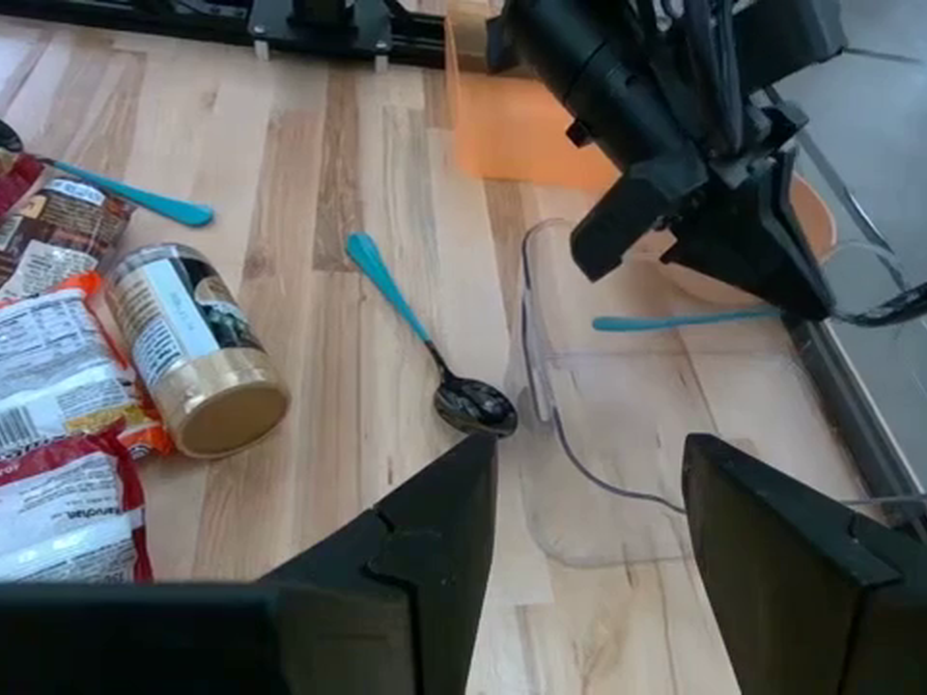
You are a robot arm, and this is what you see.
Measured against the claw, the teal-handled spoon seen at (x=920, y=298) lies right.
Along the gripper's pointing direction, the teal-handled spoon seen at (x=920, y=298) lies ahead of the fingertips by 6 inches.
